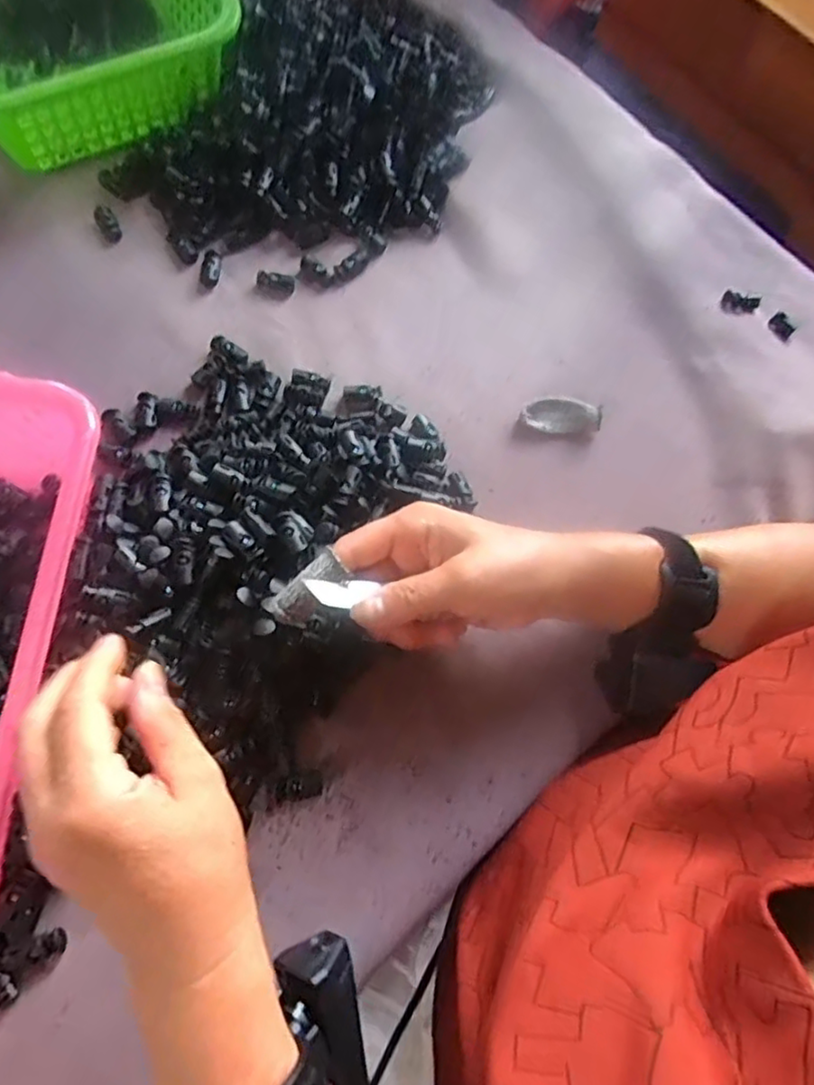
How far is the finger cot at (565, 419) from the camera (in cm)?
45.9
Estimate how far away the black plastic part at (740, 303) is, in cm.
49.9
